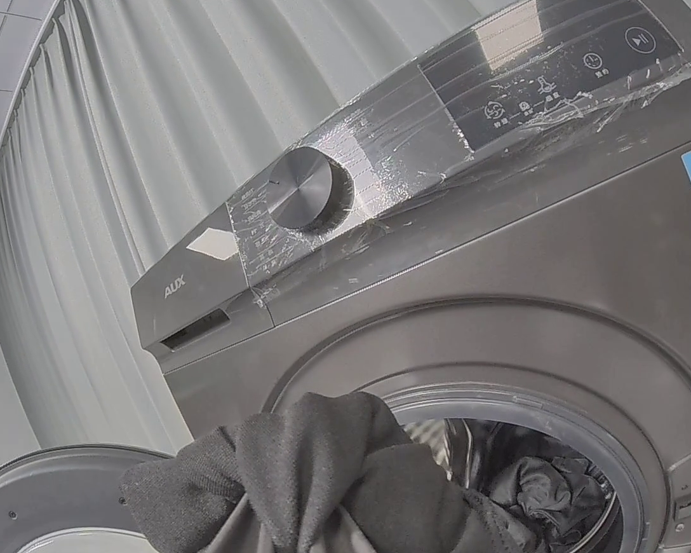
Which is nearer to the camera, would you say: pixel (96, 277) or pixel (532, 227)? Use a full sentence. In the depth comparison of pixel (96, 277) and pixel (532, 227), the closer one is pixel (532, 227).
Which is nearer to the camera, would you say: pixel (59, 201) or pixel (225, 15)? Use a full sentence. In the depth comparison of pixel (59, 201) and pixel (225, 15), the closer one is pixel (225, 15).
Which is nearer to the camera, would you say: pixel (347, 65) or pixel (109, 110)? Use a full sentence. In the depth comparison of pixel (347, 65) and pixel (109, 110), the closer one is pixel (347, 65).
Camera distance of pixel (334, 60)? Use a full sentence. The picture puts pixel (334, 60) at a depth of 0.773 m.
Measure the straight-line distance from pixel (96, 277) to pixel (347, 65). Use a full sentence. distance from pixel (96, 277) to pixel (347, 65) is roughly 1.329 m
